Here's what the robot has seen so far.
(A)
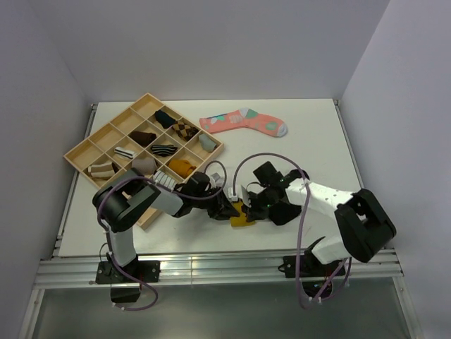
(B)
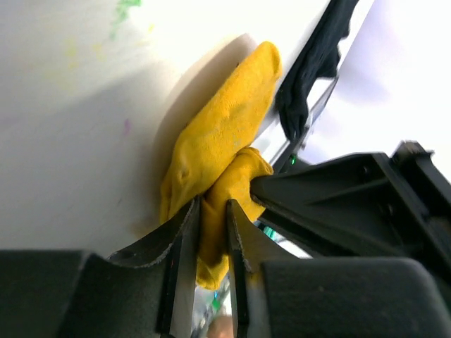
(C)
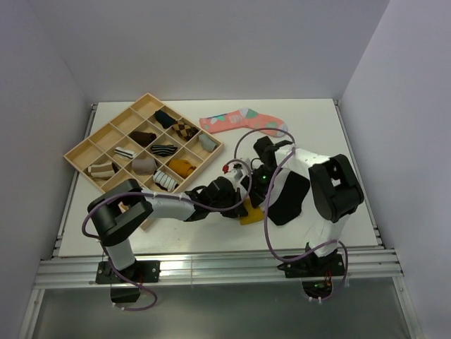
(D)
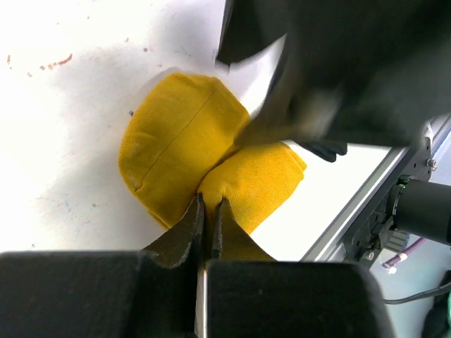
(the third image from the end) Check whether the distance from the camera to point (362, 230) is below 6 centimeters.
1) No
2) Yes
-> 1
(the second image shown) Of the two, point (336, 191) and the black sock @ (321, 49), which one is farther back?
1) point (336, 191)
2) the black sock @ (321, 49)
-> 2
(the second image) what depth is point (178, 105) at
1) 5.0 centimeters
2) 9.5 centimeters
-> 2
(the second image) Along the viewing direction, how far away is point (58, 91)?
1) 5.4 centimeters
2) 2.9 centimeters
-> 1
